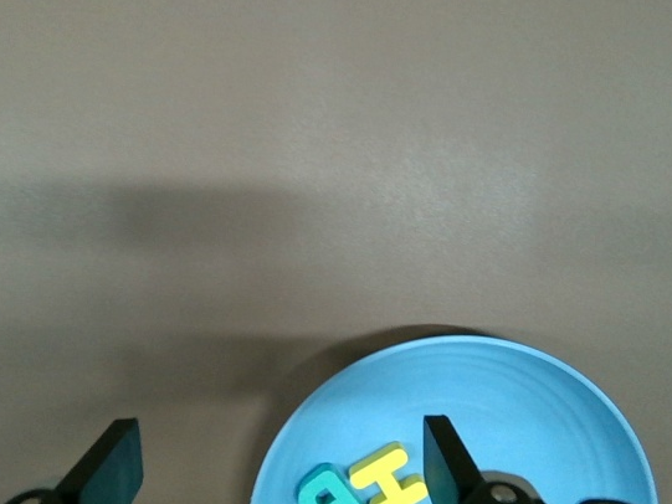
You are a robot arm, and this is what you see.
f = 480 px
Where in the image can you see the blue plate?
column 535, row 409
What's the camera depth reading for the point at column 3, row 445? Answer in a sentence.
The photo places the point at column 3, row 445 at a depth of 24.0 cm.
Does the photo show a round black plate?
Nope.
